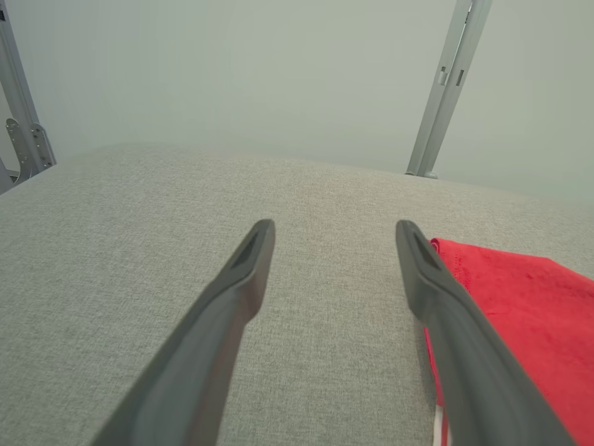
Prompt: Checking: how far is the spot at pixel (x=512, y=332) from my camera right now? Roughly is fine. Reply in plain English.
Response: Maybe 18cm.

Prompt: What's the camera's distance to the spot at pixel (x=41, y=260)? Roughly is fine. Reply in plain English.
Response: Roughly 25cm.

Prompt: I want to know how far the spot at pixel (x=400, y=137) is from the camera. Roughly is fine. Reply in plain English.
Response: That's 73cm.

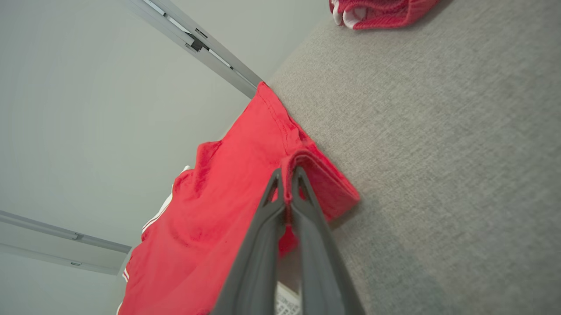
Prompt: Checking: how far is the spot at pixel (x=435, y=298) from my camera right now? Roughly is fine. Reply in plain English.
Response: Maybe 8cm.

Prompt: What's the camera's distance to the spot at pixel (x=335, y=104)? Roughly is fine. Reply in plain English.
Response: Roughly 18cm.

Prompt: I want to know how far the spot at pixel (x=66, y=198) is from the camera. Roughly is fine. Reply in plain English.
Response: That's 80cm.

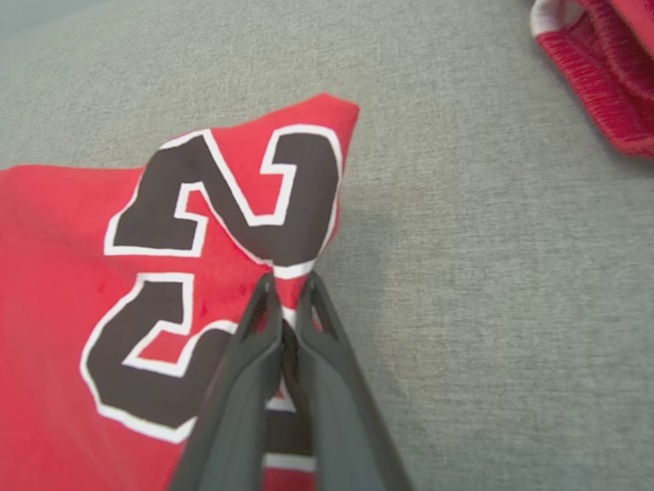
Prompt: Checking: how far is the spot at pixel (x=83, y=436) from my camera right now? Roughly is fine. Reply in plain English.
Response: Maybe 12cm.

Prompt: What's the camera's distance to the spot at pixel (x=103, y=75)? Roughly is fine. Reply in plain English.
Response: Roughly 24cm.

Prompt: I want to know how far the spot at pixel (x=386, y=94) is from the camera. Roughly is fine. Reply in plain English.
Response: That's 18cm.

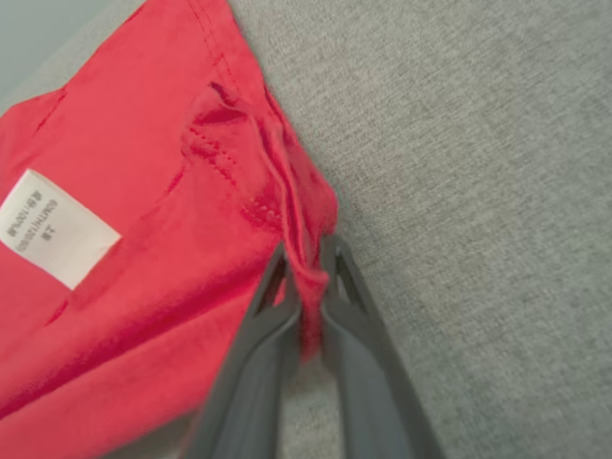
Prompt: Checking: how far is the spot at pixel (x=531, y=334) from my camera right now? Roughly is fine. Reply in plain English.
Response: Maybe 10cm.

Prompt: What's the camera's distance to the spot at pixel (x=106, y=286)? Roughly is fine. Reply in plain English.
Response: Roughly 16cm.

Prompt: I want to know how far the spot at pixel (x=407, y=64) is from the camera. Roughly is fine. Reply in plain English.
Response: That's 14cm.

